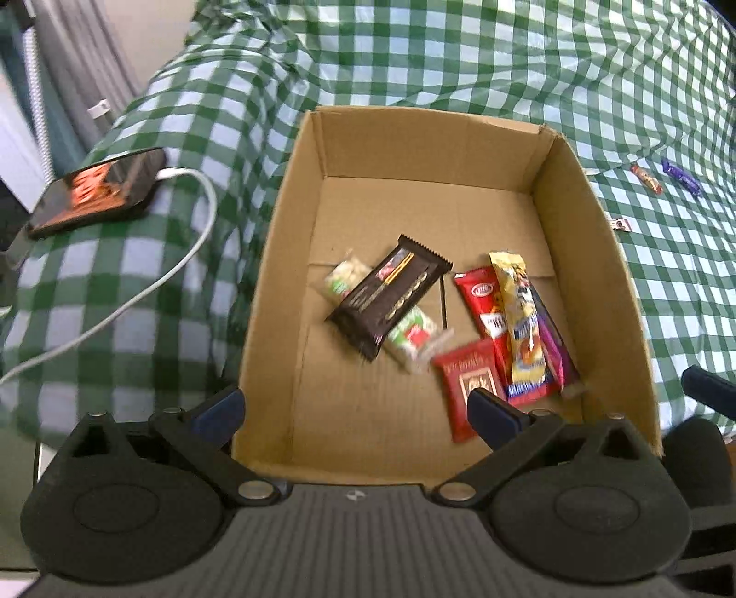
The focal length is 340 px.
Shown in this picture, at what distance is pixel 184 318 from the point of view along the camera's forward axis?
0.822 feet

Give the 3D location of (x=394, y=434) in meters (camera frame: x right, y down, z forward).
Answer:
(0.029, 0.103, 0.264)

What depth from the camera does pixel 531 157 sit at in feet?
1.08

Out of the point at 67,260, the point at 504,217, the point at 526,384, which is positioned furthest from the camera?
the point at 504,217

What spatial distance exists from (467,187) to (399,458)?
1.033 ft

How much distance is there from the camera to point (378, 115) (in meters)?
0.32

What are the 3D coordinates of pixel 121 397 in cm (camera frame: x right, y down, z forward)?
(-15.9, 6.0, 18.3)

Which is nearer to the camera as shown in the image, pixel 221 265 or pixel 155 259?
pixel 155 259

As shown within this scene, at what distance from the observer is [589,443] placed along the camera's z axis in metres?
0.07

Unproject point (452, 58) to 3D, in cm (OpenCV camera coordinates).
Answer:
(16.1, -42.4, 45.6)

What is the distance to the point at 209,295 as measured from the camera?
0.29m

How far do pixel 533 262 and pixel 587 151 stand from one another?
1.046 feet

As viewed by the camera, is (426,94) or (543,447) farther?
(426,94)

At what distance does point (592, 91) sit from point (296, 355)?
653 mm

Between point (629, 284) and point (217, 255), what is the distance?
1.189ft

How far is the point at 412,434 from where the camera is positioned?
26.3 cm

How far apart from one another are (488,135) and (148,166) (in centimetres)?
33.5

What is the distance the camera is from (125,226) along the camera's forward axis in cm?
22.1

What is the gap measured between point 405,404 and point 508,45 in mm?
597

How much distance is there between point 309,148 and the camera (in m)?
0.32

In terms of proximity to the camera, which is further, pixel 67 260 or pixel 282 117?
pixel 282 117

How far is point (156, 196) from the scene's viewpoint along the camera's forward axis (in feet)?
0.80

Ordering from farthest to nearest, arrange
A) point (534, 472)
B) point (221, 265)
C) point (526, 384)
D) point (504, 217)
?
point (504, 217) → point (221, 265) → point (526, 384) → point (534, 472)
